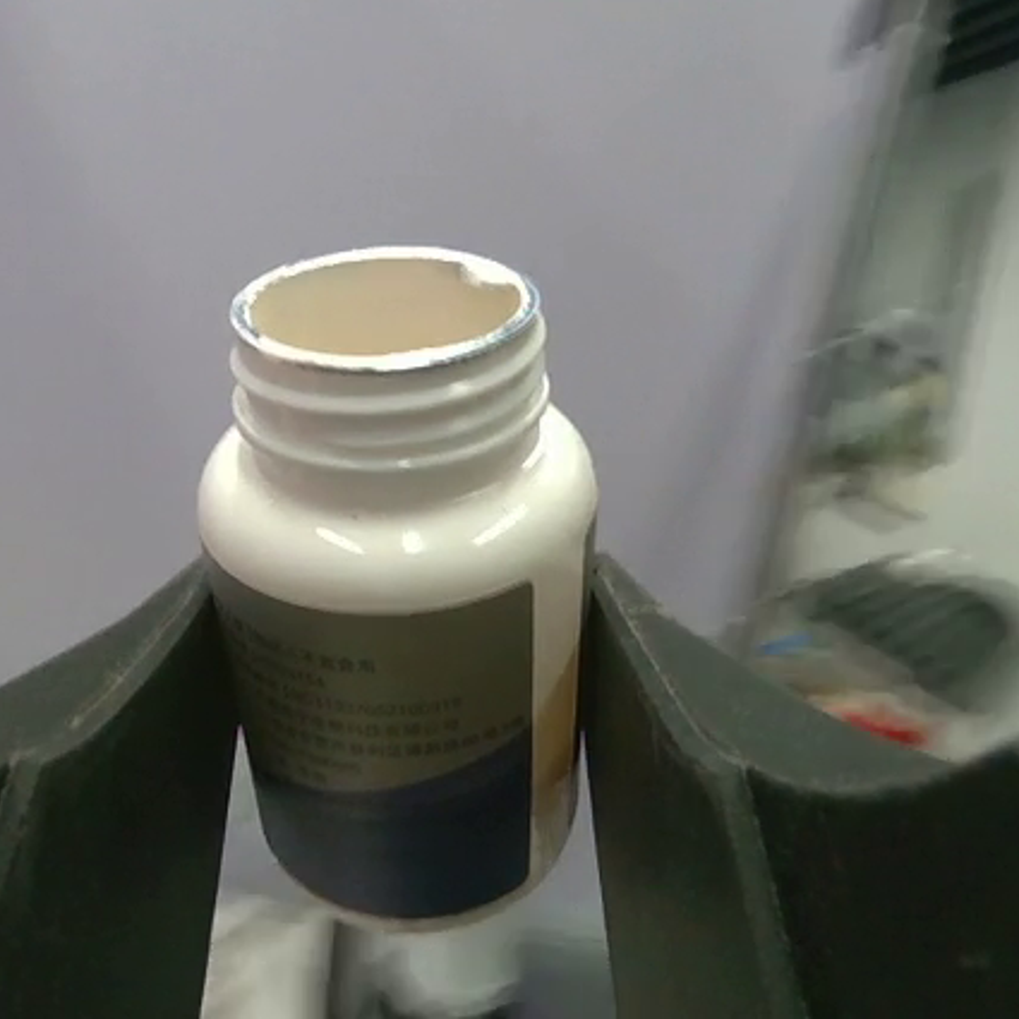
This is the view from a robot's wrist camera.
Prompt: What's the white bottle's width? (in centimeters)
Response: 4.4 cm

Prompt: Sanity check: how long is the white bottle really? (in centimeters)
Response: 8.8 cm

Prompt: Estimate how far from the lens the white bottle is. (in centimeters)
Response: 9.9 cm

